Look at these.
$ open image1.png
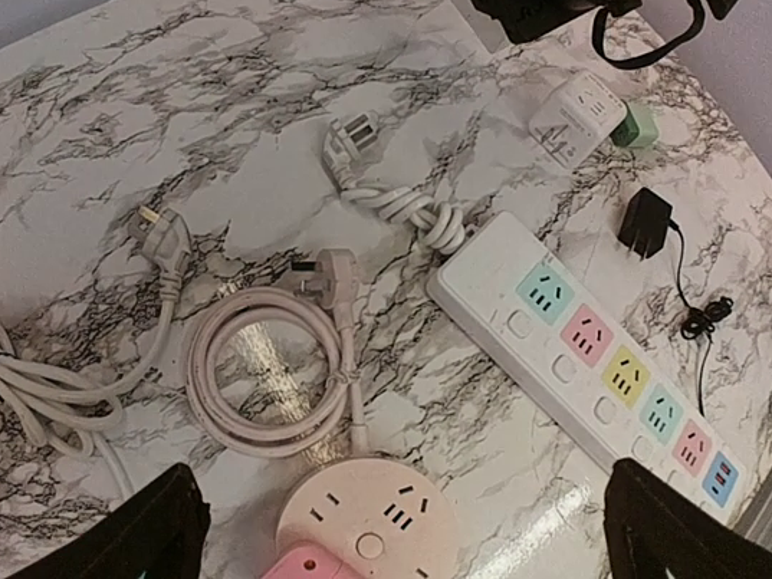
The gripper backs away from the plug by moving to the right.
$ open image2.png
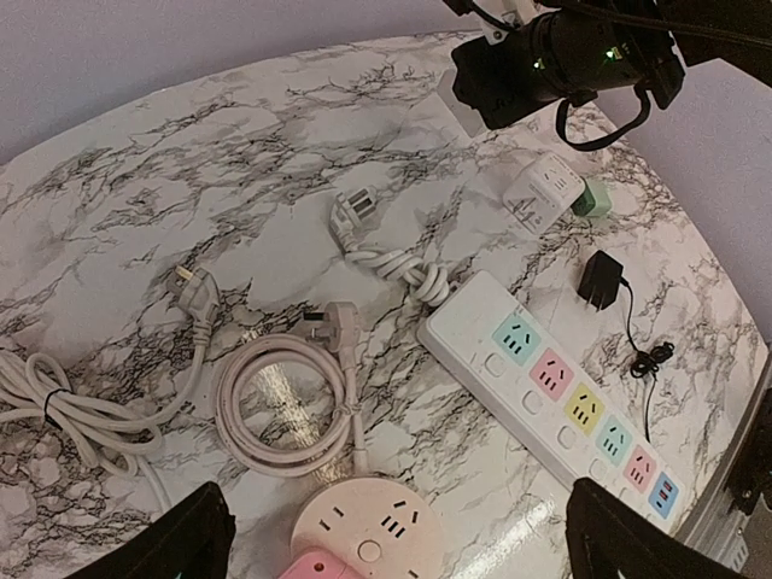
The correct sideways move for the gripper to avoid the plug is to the right.
